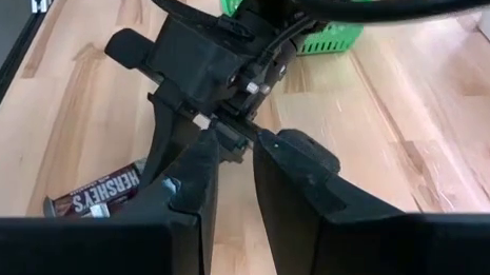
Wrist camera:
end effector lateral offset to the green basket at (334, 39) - 11.9 cm to the right
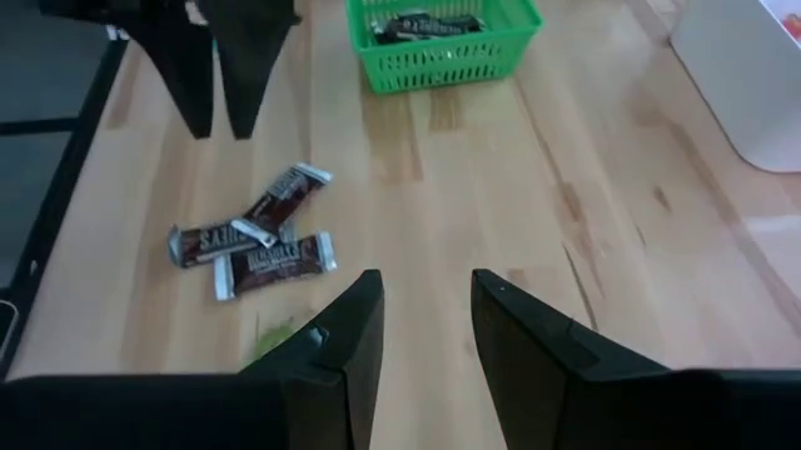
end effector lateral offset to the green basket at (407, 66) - 0.3 cm to the left
